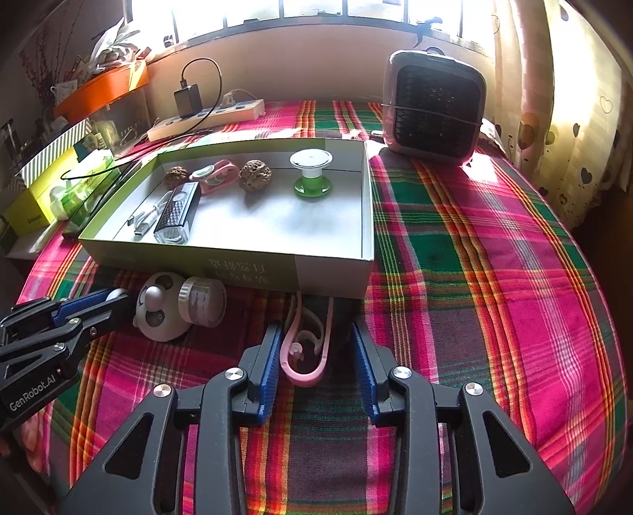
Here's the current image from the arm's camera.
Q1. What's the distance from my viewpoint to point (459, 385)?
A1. 102 mm

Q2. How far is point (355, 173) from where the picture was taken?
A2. 221 mm

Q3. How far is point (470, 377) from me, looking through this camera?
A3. 104 mm

